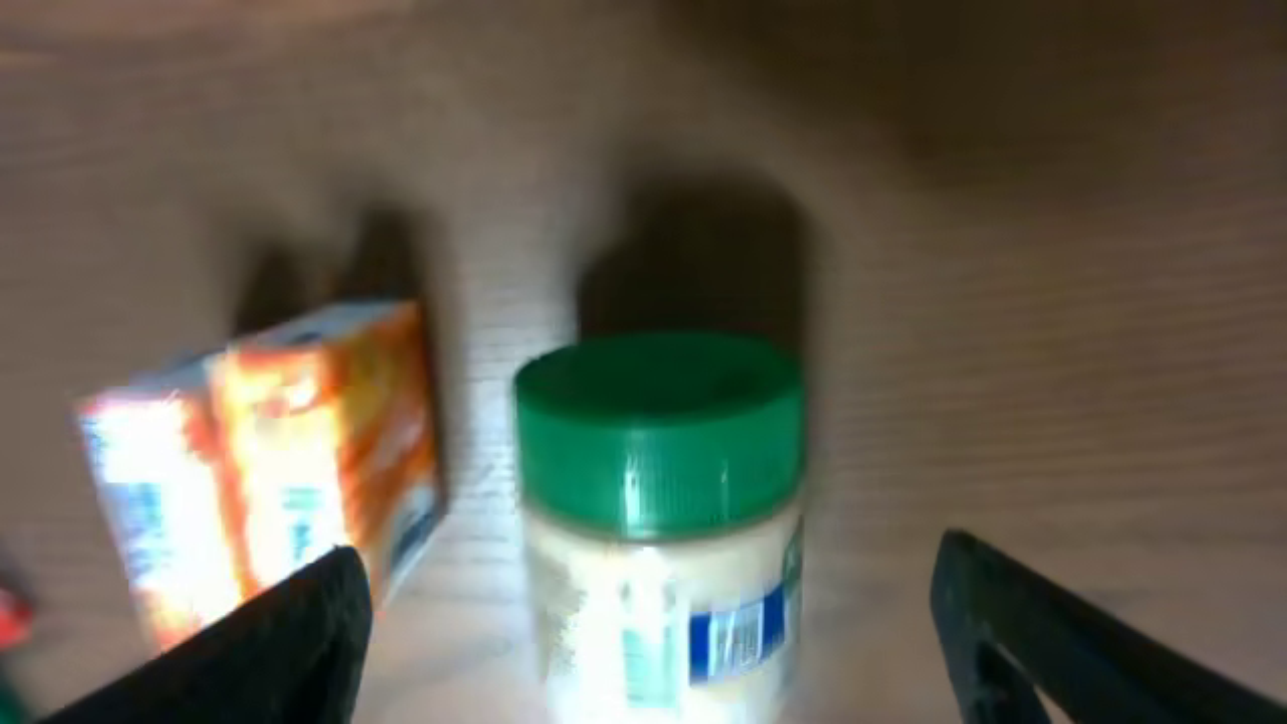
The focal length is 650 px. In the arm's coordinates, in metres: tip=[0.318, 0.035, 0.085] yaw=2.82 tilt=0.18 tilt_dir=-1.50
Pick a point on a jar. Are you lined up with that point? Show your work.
Jar: at (658, 501)
Where the gripper would land: (648, 504)
Error right in the picture ≈ 0.001 m
Error up in the picture ≈ -0.001 m
Picture right, in the arm's axes = (cos(yaw), sin(yaw)) = (cos(2.82), sin(2.82)) = (-0.949, 0.316)
Picture up, in the arm's axes = (-sin(yaw), cos(yaw)) = (-0.316, -0.949)
Move = error right · picture right + error up · picture up = 0.001 · (-0.949, 0.316) + (-0.001) · (-0.316, -0.949) = (-0.001, 0.001) m
Goal = tip + move = (0.318, 0.035) + (-0.001, 0.001) = (0.317, 0.036) m
Length of the move = √((-0.001)² + 0.001²) = 0.001 m
Lined up (within 0.02 m)? 0.001 < 0.02, so yes
